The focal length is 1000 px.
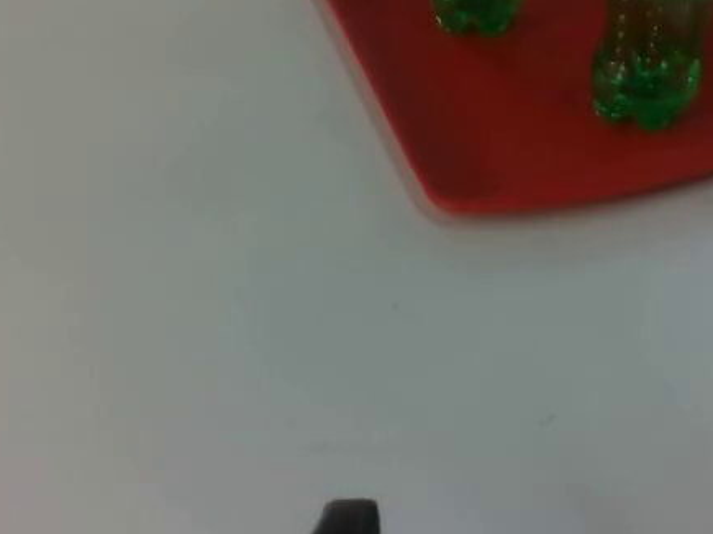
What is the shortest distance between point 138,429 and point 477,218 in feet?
0.68

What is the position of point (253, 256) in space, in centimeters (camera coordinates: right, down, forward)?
(-5.4, -0.6, 52.9)

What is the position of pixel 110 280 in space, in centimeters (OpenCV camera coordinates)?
(-12.5, 0.7, 52.2)

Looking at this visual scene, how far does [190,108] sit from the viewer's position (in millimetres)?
611

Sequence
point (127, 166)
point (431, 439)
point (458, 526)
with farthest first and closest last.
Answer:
point (127, 166), point (431, 439), point (458, 526)

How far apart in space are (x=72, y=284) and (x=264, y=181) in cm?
11.8

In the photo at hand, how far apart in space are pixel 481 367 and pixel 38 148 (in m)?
0.29

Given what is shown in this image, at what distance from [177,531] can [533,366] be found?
17.9cm

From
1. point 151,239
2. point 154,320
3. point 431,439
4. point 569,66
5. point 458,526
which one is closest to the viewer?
point 458,526

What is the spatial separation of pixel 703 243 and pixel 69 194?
0.34m

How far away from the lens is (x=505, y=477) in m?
0.44

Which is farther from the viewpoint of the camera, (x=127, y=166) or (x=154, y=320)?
(x=127, y=166)

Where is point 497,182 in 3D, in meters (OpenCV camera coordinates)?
(0.078, -0.047, 0.554)

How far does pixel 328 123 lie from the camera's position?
597 millimetres

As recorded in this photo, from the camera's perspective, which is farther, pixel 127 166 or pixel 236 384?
pixel 127 166

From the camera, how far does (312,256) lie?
0.53 m

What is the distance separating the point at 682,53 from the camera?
543 millimetres

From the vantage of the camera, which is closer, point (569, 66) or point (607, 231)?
point (607, 231)

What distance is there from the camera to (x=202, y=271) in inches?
20.66

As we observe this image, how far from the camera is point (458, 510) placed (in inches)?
16.84

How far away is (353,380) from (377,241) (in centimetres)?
9.0

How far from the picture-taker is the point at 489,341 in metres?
0.49

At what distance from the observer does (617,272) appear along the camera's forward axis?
51.3 centimetres
